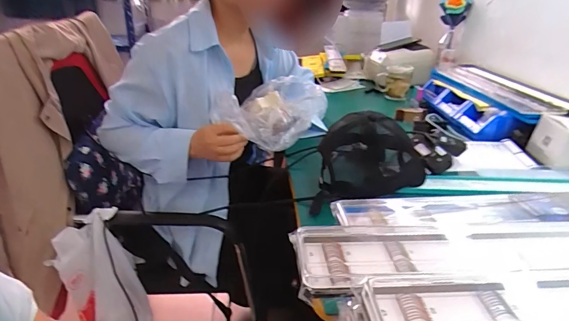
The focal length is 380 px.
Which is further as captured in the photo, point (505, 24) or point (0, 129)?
point (505, 24)

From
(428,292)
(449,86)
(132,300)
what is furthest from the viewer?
(449,86)

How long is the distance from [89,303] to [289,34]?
54.29 inches

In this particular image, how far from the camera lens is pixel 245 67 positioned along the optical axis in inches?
41.47

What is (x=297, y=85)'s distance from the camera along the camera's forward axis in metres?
0.866

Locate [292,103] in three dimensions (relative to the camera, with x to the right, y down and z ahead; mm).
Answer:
(16, -126, 842)

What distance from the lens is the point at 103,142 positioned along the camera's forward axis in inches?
34.81

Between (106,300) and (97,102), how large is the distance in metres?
0.536

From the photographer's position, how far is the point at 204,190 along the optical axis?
91.3cm

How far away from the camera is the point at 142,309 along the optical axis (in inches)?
33.82

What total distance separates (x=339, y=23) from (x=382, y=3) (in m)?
0.244

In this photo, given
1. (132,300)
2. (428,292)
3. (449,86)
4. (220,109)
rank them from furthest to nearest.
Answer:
(449,86)
(132,300)
(220,109)
(428,292)

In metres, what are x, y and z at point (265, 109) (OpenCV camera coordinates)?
(-0.040, -0.106, 0.798)

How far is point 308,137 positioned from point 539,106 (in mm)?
546

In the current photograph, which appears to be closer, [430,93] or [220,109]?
[220,109]

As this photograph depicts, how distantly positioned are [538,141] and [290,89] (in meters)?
0.580

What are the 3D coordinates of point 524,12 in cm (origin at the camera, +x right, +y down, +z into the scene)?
(85.7, -52.6, 137.0)

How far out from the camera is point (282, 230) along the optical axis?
0.925 metres

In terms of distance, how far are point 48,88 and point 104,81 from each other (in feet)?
0.808

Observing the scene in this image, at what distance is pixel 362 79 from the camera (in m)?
1.681

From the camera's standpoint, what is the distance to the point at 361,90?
4.953ft

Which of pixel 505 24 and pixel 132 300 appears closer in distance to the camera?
pixel 132 300

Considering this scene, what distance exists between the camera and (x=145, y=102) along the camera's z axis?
0.834 m
